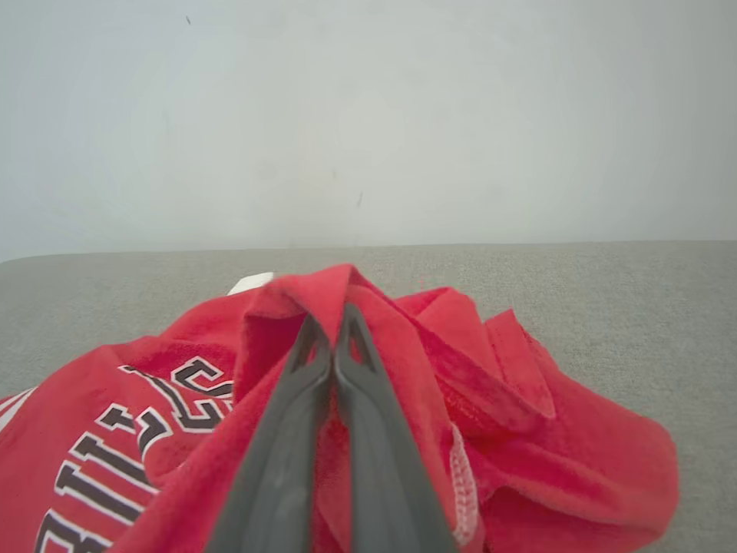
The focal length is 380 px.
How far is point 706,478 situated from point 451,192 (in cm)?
40.4

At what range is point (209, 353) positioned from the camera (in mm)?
221

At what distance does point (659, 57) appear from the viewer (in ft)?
1.320

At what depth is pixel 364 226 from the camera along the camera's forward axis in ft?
1.820

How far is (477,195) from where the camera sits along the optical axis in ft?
1.653

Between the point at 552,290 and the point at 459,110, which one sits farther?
the point at 459,110

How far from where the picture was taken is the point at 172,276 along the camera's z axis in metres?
0.376

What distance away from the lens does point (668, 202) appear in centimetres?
46.1

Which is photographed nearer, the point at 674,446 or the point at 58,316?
the point at 674,446

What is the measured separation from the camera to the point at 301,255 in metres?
0.413

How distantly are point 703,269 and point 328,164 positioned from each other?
0.414m

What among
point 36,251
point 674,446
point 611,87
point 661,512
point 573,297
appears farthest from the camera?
point 36,251

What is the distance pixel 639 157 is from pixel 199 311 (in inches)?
19.48

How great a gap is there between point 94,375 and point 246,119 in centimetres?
41.5

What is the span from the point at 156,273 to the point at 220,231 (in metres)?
0.231

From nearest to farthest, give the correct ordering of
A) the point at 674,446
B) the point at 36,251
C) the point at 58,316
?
the point at 674,446, the point at 58,316, the point at 36,251

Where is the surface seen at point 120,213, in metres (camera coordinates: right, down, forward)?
(-0.428, -0.110, 0.630)

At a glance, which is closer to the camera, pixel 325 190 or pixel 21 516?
pixel 21 516

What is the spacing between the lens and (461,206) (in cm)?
51.5

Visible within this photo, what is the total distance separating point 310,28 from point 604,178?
0.389 m

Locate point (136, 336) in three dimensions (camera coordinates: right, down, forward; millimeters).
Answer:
(-185, 47, 285)

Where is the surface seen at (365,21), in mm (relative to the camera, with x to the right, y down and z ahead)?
(-3, -286, 439)

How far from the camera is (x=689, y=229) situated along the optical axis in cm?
46.8
